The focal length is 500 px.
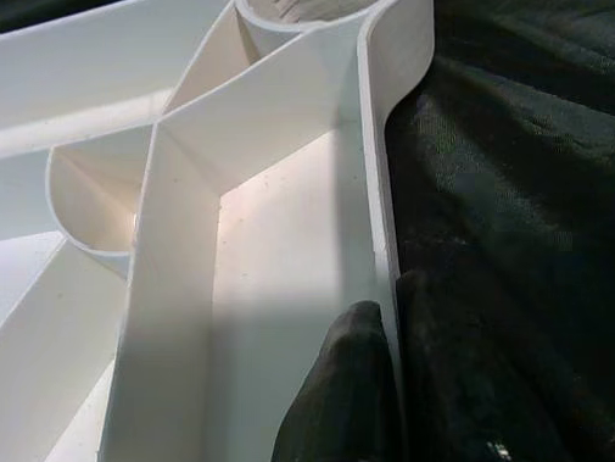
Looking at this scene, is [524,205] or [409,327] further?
[524,205]

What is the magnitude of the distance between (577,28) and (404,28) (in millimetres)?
55

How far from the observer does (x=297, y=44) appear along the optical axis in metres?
0.137

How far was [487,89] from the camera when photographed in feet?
0.483

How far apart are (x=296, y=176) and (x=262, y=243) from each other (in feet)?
0.080

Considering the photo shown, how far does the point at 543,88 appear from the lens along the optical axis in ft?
0.466

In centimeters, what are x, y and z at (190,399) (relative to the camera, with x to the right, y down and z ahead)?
(-2.9, 4.2, 12.3)

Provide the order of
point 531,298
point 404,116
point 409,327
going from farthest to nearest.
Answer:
point 404,116 → point 531,298 → point 409,327

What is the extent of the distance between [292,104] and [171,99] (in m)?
0.038

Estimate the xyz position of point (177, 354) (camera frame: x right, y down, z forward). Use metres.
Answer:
(-0.033, 0.031, 0.126)

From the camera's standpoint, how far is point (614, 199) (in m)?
0.119

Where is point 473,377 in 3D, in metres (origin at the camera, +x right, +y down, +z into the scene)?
(0.022, 0.019, 0.062)

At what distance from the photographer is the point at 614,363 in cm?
10.0

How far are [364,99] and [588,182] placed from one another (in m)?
0.062

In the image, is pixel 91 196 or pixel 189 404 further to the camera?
pixel 91 196

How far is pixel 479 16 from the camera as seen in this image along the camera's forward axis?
0.524 feet

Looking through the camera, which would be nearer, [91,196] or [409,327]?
[409,327]

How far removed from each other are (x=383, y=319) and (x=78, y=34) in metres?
0.165

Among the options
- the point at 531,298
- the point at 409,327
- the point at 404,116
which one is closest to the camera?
the point at 409,327

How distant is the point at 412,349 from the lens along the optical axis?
7.3 cm

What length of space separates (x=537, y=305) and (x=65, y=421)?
134mm

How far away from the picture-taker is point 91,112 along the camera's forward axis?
0.721 feet

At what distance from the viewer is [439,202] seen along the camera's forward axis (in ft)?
0.439
